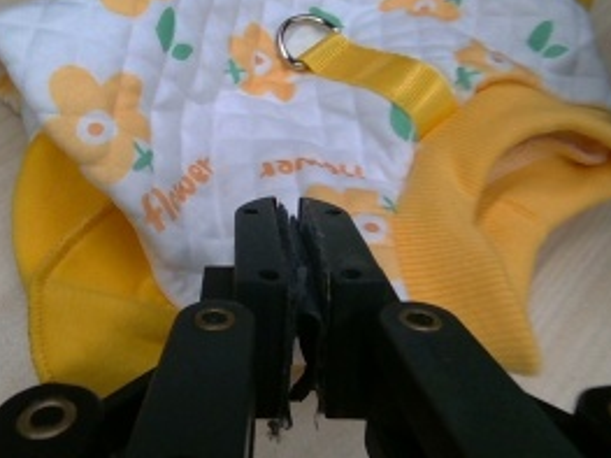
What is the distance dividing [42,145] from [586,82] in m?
0.17

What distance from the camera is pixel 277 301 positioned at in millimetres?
77

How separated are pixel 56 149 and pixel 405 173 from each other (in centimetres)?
8.9

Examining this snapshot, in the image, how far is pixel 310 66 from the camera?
0.545ft

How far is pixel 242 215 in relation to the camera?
94 millimetres

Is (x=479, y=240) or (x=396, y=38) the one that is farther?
(x=396, y=38)

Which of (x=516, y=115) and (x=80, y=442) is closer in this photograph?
(x=80, y=442)

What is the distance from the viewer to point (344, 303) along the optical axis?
77mm

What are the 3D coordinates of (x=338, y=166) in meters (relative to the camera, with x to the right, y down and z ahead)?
(0.008, -0.016, 0.130)

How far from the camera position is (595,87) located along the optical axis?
0.564ft

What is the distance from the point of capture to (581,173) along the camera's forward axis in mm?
167

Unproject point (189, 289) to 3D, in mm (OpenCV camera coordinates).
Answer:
(-26, 14, 111)

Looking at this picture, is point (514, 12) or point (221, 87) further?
point (514, 12)

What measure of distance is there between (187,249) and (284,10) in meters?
0.11

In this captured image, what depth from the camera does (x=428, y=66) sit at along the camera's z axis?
0.16 meters

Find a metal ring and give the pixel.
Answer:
(307, 40)

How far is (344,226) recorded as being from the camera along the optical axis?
0.09 m

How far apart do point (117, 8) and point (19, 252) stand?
67 millimetres
